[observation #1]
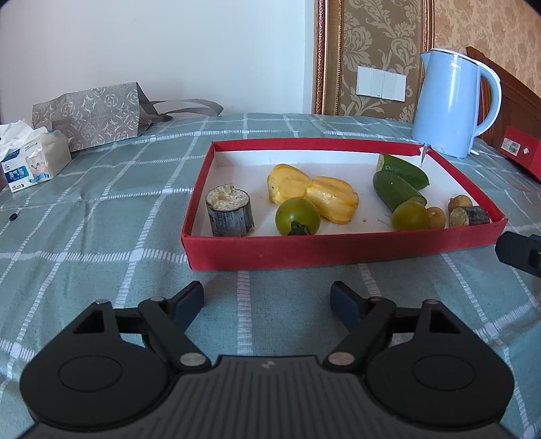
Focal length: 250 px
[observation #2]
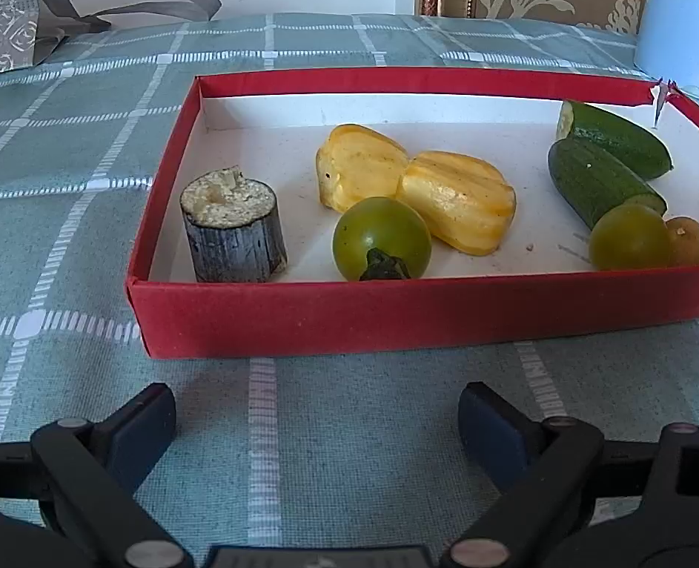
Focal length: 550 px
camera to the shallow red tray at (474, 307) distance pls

Estimated at 17.0 centimetres.

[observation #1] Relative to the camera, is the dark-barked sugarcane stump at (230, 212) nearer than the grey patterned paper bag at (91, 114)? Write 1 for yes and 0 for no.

1

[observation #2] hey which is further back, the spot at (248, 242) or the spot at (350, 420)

The spot at (248, 242) is the farther one.

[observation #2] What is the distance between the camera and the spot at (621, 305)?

18.1 centimetres.

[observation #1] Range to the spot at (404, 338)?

It's 12.7 centimetres away.

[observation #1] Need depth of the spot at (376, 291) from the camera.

That's 16.3 centimetres.

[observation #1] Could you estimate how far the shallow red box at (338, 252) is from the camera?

Around 17.0 centimetres.

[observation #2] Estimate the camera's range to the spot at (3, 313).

Maybe 18.6 centimetres.

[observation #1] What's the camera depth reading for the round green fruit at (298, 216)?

18.5 centimetres, roughly.

